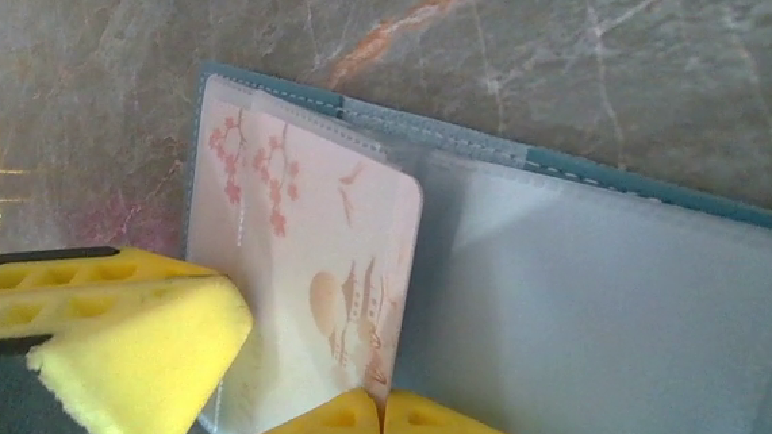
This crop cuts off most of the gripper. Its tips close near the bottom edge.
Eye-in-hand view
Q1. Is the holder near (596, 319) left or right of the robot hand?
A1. Right.

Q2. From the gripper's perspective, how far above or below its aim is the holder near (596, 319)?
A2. Up: 1 inch.

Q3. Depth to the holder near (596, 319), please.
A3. About 3 inches.

